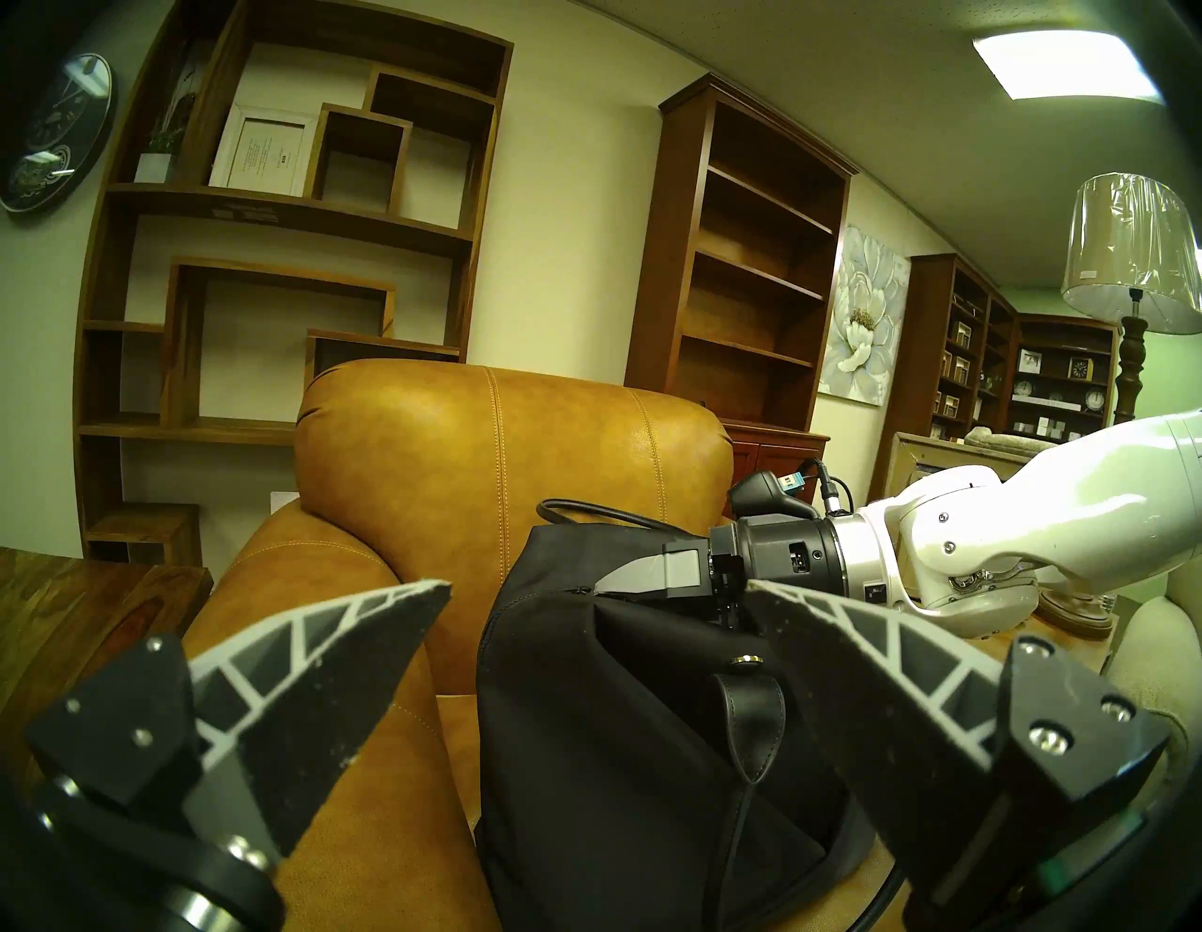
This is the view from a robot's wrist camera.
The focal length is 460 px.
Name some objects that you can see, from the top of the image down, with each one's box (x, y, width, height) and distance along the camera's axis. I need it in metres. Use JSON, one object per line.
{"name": "wooden bookshelf", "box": [625, 75, 230, 380], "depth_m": 2.013}
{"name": "framed certificate", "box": [209, 104, 108, 93], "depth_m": 1.201}
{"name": "white flower painting", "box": [819, 226, 92, 179], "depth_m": 2.667}
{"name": "wooden bookshelf", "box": [870, 254, 148, 243], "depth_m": 2.989}
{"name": "tan leather armchair", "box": [185, 360, 705, 572], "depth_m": 0.640}

